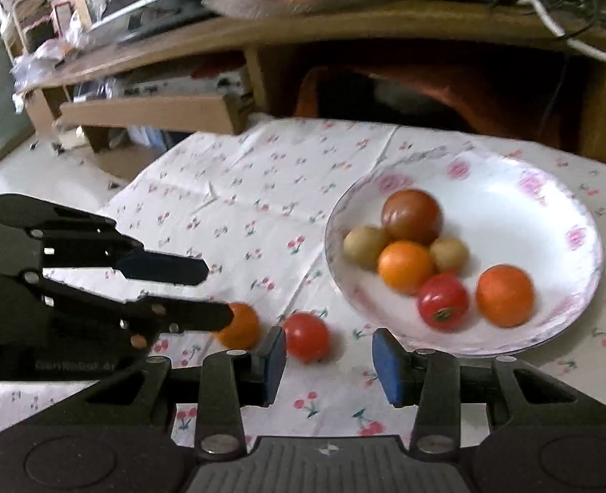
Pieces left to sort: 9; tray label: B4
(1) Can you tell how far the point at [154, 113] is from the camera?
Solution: About 537 millimetres.
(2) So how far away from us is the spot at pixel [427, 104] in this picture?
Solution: About 417 millimetres.
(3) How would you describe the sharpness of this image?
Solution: Slightly soft and grainy
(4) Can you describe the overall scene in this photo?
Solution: Small round items in red, orange, brown and olive tones sit in a white floral dish and on a patterned tablecloth. Black robotic gripper parts reach in from the left and the bottom. Wooden furniture with various items on it stands in the background.
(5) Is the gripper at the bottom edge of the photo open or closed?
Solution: The gripper at the bottom is open.
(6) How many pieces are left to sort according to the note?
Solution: 9 pieces
